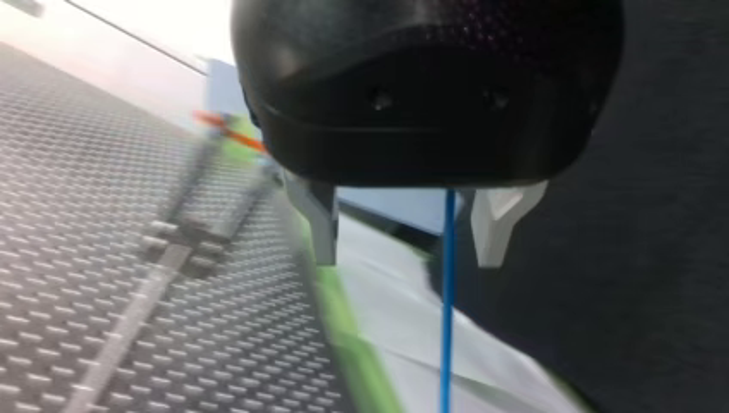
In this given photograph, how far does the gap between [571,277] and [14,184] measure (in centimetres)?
70.7

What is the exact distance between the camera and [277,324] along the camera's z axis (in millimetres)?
433

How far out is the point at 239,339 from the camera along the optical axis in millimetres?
381

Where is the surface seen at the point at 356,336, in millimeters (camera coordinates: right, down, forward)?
(-13, 108, 496)

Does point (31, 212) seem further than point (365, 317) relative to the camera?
No

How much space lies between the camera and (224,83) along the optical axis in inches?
43.52

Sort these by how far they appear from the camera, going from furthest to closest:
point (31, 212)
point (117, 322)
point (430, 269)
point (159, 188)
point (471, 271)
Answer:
point (430, 269) → point (471, 271) → point (159, 188) → point (31, 212) → point (117, 322)

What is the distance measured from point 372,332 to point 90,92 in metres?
0.51

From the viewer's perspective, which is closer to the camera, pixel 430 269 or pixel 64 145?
pixel 64 145

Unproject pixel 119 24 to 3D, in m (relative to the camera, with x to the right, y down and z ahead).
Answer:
(-0.532, -0.420, 1.112)

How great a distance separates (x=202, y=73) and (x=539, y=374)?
96.1 centimetres

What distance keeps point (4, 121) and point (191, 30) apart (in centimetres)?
76.7

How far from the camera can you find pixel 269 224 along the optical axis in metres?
0.64

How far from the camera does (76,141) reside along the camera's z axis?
0.53 meters

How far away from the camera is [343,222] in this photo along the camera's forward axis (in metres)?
0.87

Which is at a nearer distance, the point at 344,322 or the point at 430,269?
the point at 344,322

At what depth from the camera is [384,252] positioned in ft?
2.82

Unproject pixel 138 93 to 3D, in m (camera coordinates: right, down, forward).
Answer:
(-0.519, -0.289, 1.173)

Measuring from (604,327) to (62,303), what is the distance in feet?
2.30

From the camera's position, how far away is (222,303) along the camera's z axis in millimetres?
412

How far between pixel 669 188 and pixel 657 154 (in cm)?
5.3

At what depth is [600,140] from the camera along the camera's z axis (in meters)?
0.80

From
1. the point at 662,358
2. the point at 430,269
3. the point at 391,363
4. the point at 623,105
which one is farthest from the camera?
the point at 430,269
